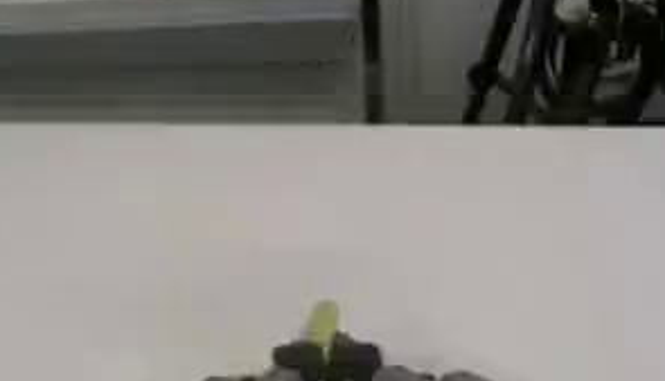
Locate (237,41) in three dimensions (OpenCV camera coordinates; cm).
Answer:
(-15.4, -23.8, 119.8)

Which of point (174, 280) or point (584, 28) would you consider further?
point (584, 28)

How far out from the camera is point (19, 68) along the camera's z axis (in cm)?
127.2

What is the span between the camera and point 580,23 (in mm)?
820

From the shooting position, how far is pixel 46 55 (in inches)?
49.34

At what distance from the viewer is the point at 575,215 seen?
10.97 inches

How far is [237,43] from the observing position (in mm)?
1200

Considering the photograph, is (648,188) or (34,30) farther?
(34,30)

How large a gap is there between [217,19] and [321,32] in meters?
0.387

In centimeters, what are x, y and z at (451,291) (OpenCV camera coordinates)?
(3.9, 3.3, 24.5)

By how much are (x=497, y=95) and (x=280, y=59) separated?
356mm

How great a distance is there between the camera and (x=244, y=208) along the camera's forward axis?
300 millimetres

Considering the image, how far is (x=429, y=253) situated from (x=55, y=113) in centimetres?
118.6

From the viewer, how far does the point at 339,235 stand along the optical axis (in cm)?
27.8

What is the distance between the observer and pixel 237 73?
4.026 feet

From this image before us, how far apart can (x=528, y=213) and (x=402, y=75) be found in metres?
1.008

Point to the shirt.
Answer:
[321, 319]
